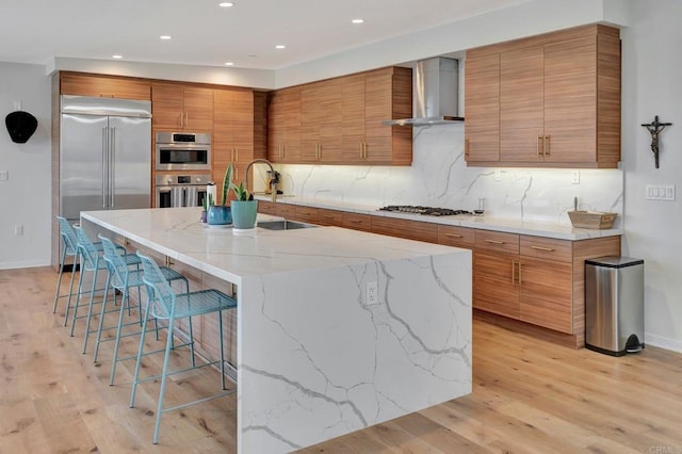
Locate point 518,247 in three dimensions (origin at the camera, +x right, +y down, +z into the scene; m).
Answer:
(1.35, 0.16, 4.57)

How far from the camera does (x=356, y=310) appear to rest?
2.87 m

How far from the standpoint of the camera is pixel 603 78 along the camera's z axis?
169 inches

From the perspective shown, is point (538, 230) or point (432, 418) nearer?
point (432, 418)

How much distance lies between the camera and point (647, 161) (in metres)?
4.32

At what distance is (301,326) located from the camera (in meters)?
2.69

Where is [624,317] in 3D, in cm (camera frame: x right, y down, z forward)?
(196, 62, 414)

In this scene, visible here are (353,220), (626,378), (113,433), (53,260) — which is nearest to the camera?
(113,433)

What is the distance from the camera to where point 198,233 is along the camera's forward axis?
12.9 feet

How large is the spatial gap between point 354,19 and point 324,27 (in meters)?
0.39

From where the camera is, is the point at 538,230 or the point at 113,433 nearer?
the point at 113,433

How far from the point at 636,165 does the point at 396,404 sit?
2.67m

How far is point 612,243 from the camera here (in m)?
4.46

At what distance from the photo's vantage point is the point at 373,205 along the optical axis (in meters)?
6.96

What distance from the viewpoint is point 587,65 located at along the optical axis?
14.1ft

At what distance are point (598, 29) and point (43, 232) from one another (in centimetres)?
670

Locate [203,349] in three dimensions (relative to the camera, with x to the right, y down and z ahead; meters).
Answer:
(-0.93, 0.82, 4.03)

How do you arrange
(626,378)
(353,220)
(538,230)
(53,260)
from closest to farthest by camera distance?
1. (626,378)
2. (538,230)
3. (353,220)
4. (53,260)

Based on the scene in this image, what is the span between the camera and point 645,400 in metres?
3.33

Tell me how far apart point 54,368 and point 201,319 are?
0.96m

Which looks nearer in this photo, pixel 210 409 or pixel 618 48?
pixel 210 409

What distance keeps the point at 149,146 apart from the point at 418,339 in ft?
17.7

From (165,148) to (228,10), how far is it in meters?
3.15
